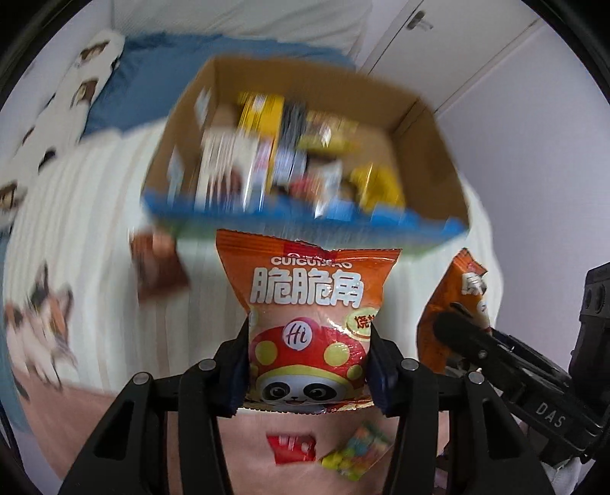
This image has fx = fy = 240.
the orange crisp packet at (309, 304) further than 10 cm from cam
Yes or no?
No.
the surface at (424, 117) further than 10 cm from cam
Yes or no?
Yes.
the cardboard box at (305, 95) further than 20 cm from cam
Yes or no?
Yes.
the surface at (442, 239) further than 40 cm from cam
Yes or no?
No.
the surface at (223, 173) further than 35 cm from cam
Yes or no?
No.
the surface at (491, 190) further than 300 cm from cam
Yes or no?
No.
